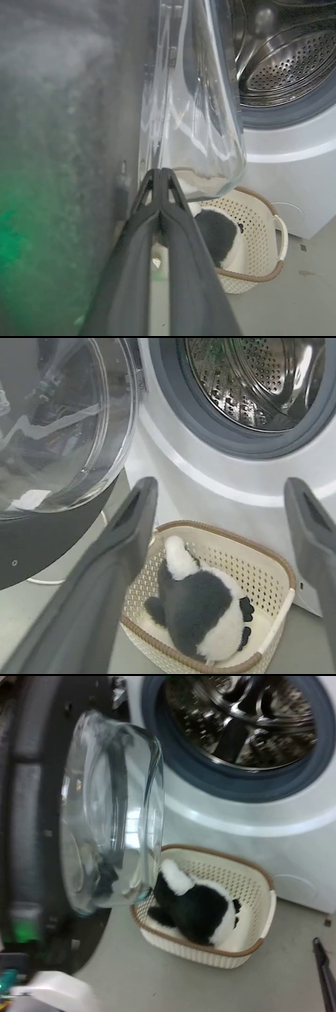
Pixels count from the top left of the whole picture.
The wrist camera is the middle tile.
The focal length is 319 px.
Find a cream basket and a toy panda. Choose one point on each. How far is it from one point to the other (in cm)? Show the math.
Cream basket: pixel (253, 565), depth ≈ 59.5 cm
Toy panda: pixel (201, 614), depth ≈ 51.4 cm
Difference in the image plane ≈ 11.0 cm
Depth difference = 59.5 - 51.4 = 8.1 cm
Straight-line distance = √(difference in the image plane² + depth difference²) = √(11.0² + 8.1²) = 13.7 cm
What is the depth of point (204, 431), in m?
0.570
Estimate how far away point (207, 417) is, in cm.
59.2
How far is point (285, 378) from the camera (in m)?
0.814
